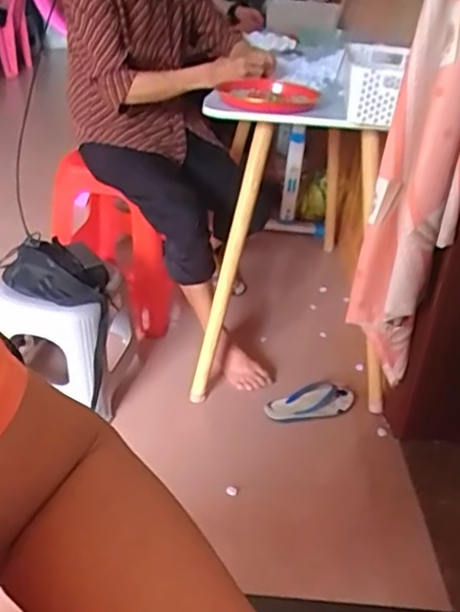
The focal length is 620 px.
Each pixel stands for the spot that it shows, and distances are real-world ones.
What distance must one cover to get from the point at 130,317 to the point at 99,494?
1.391 meters

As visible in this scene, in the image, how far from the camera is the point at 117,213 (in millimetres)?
1949

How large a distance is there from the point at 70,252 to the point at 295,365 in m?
0.865

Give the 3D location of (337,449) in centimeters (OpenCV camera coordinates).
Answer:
(26.2, 35.0, 150.5)

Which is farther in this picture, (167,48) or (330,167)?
(330,167)

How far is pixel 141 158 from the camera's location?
1510 millimetres

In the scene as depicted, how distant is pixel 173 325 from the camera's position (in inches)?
78.62

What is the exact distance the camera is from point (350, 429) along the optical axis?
1.528 metres

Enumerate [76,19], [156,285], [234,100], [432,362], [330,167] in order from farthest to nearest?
[330,167] → [156,285] → [432,362] → [76,19] → [234,100]

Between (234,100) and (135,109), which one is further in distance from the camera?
(135,109)

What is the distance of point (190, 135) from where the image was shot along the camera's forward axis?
5.063 ft

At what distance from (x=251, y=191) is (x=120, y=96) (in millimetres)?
368

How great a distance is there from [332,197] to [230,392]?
3.735ft

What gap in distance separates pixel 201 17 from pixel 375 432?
1.121 meters

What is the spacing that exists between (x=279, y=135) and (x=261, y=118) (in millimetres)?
1131

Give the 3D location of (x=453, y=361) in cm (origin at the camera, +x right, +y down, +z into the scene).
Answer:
(54.2, 13.4, 149.6)

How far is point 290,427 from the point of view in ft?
5.044

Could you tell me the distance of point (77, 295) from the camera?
1325 millimetres

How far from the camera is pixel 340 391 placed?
1639 mm

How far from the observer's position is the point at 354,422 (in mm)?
1546

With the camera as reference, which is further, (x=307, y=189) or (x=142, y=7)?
(x=307, y=189)

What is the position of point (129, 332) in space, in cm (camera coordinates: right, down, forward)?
(-27.3, 7.2, 166.3)

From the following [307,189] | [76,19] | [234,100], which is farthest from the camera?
[307,189]
